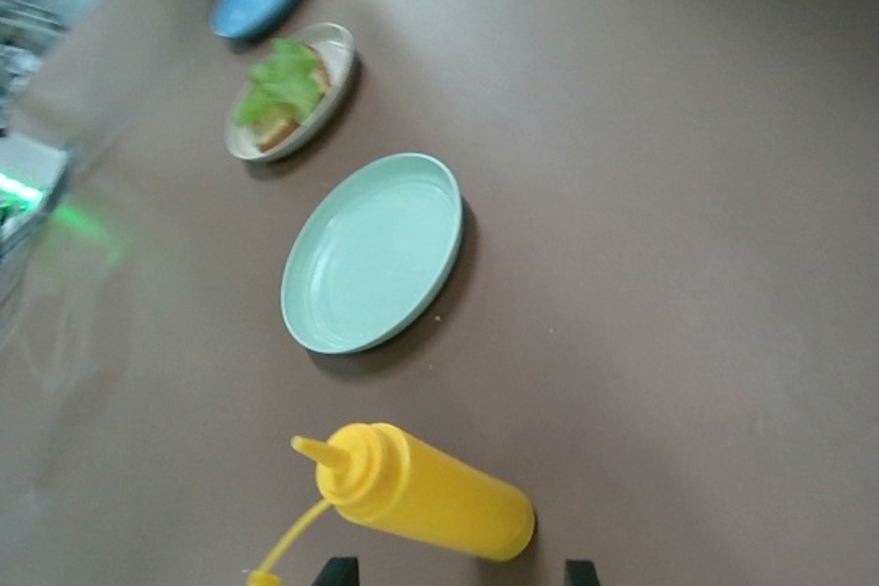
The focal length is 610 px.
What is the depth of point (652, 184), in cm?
43.8
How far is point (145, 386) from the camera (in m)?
0.672
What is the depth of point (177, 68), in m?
1.027
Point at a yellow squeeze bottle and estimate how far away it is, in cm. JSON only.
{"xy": [393, 484], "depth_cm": 26.9}
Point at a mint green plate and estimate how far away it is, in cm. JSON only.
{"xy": [371, 255], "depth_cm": 55.3}
